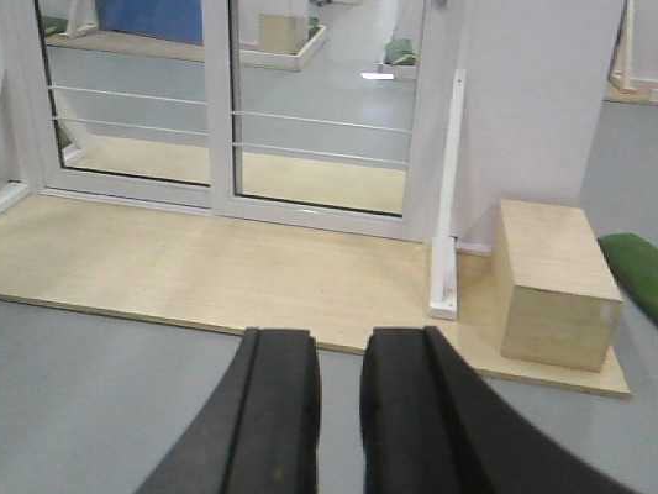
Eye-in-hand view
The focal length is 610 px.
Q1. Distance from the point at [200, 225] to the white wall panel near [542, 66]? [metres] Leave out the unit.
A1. 1.15

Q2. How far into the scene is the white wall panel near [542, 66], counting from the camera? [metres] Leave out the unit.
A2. 1.67

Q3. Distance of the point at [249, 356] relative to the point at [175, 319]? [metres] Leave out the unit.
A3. 1.52

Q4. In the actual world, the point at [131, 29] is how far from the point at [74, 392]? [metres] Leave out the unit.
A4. 1.11

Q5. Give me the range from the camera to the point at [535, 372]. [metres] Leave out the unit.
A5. 1.46

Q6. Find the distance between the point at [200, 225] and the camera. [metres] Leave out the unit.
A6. 2.02

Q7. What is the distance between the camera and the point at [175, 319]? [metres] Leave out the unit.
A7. 1.58

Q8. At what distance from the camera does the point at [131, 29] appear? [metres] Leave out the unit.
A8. 1.87

